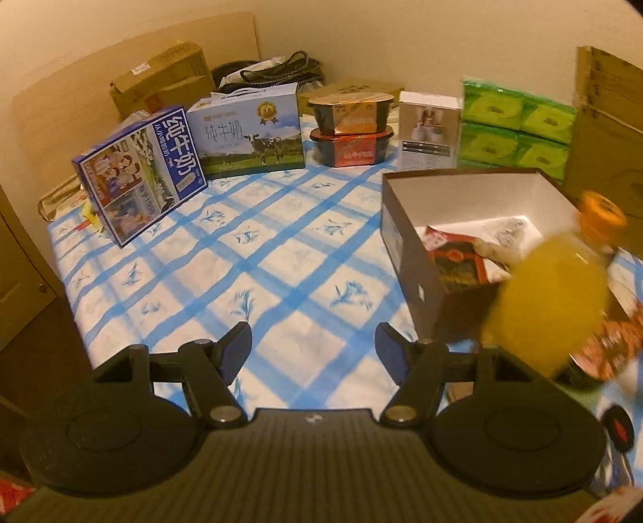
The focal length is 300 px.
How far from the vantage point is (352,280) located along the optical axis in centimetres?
45.5

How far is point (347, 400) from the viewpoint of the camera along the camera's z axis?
0.317 metres

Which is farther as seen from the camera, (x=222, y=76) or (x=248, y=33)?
(x=248, y=33)

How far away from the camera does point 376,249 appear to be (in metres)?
0.499

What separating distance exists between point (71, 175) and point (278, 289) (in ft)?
3.862

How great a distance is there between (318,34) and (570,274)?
1.512m

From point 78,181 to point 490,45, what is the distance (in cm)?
168.9

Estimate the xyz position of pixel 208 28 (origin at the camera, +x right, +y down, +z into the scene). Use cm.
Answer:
(-54.2, -117.1, 115.8)

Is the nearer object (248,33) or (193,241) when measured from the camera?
(193,241)

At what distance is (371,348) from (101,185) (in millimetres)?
589

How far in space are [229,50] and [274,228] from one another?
1.351 metres

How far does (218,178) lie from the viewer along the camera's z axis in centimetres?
75.7

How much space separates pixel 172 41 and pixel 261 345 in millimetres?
1456

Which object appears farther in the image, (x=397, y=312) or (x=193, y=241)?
(x=193, y=241)

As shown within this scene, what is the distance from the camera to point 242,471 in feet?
0.141

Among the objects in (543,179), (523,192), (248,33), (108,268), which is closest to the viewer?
(543,179)

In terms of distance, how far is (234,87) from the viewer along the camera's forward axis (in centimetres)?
114.3

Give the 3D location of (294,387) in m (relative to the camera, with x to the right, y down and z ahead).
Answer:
(-0.022, 0.158, 0.335)

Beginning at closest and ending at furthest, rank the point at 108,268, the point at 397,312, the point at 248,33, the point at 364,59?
the point at 397,312
the point at 108,268
the point at 364,59
the point at 248,33

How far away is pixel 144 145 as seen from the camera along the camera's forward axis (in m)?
0.549

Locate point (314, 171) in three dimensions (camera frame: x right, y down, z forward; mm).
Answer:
(4, -209, 732)

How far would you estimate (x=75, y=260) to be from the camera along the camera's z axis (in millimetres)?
563

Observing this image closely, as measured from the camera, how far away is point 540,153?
0.474m
